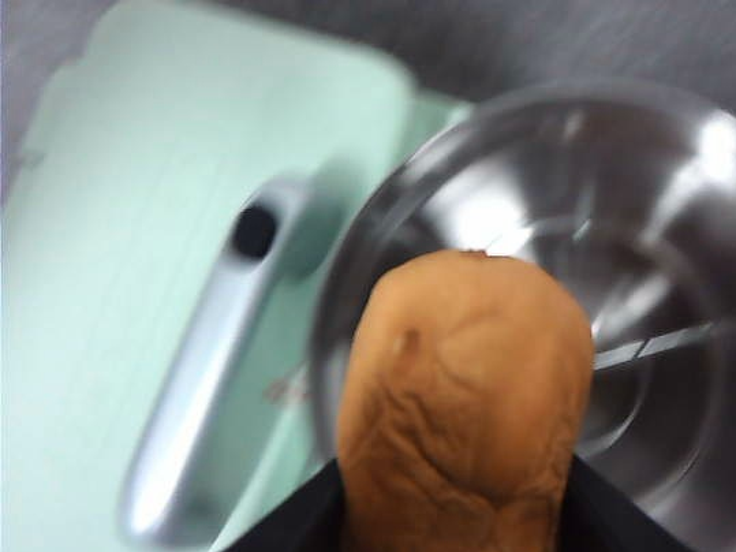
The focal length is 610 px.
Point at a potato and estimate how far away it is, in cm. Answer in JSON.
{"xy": [463, 437], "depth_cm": 9.6}
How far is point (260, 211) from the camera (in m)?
0.210
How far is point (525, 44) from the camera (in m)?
0.331
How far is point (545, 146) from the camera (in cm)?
19.2
